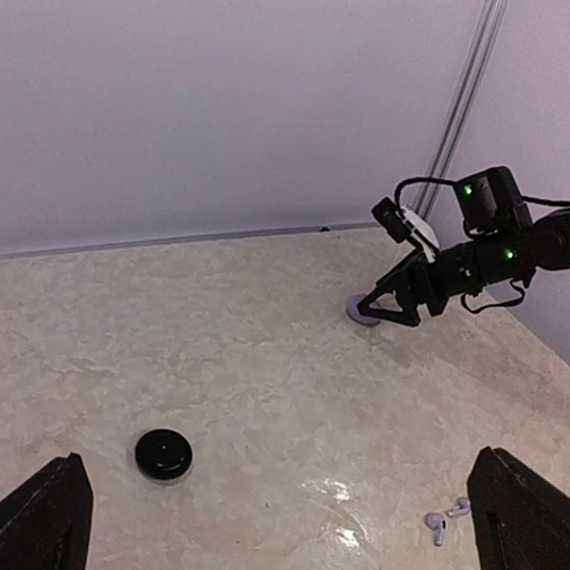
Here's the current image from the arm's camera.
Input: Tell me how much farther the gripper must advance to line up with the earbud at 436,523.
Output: 15.6 cm along the approach axis.
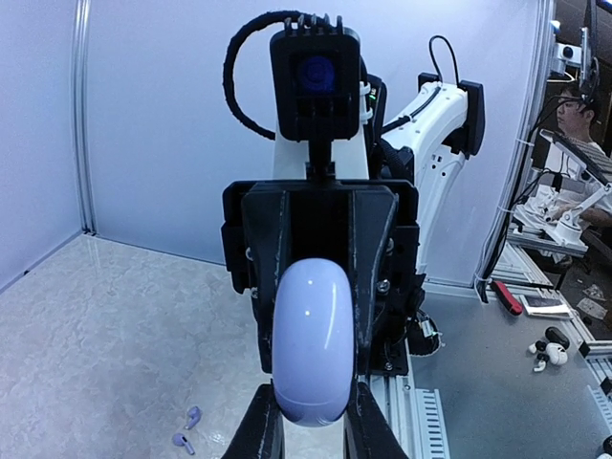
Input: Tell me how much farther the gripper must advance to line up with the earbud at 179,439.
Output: 12.7 cm along the approach axis.
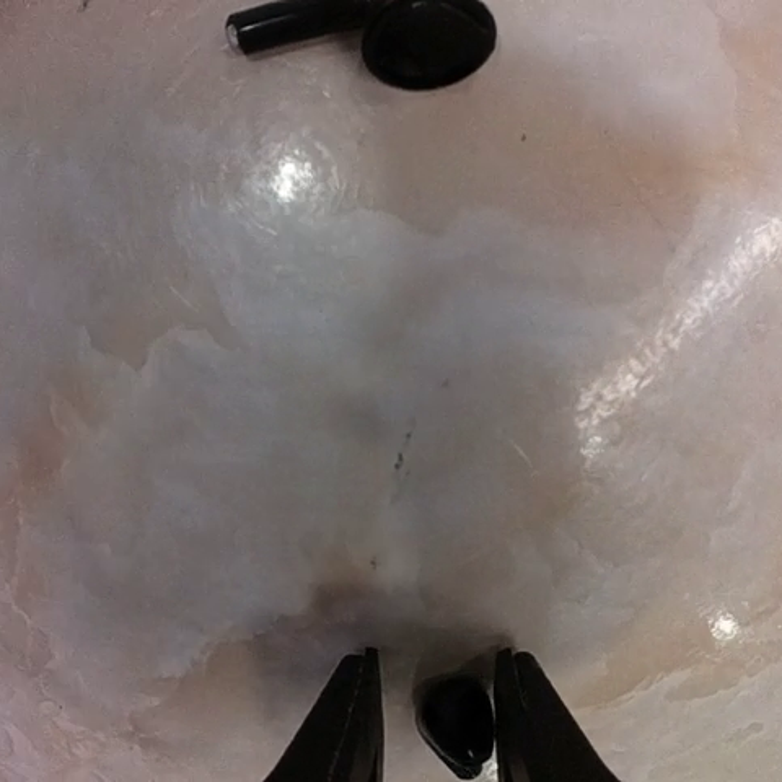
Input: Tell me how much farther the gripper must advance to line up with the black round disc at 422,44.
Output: 1.1 cm along the approach axis.
